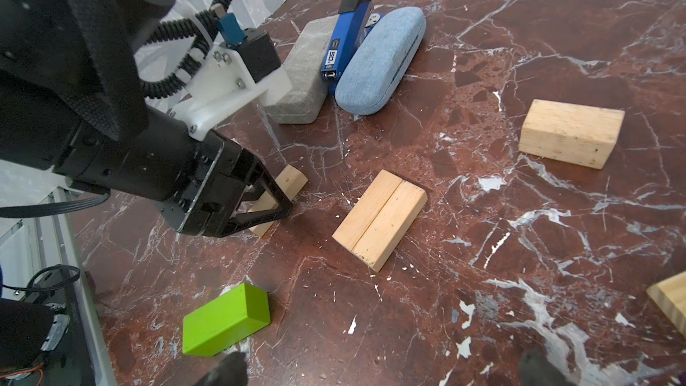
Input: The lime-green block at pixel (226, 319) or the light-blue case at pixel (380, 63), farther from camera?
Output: The light-blue case lies farther out.
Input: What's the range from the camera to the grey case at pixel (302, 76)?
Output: It's 0.342 m away.
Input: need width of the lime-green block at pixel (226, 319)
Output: About 0.039 m, judging by the image.
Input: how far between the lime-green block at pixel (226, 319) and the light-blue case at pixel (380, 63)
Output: Just about 0.274 m.
